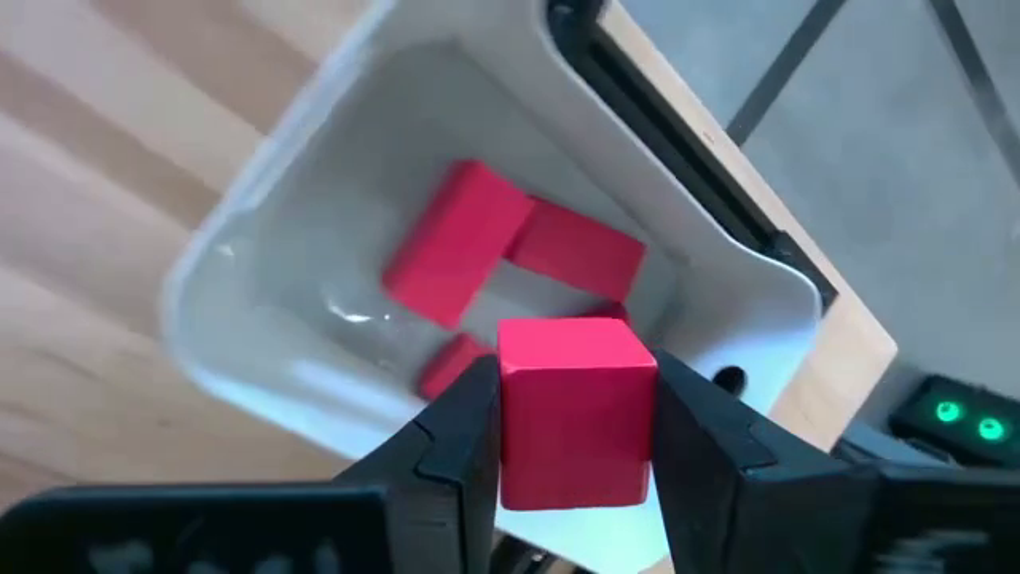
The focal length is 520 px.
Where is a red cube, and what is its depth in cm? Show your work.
Pixel: (451, 252)
Edge pixels: (413, 310), (500, 177)
Size in the image = sqrt((500 - 413)^2 + (310 - 177)^2) = 159 px
Real size: about 6.2 cm
Depth = focal length * real size / size in the image = 520 * 6.2 / 159 = 20.3 cm
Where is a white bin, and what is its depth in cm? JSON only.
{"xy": [443, 86], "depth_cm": 21.2}
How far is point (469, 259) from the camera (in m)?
0.205
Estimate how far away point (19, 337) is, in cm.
18.0
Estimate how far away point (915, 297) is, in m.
1.837
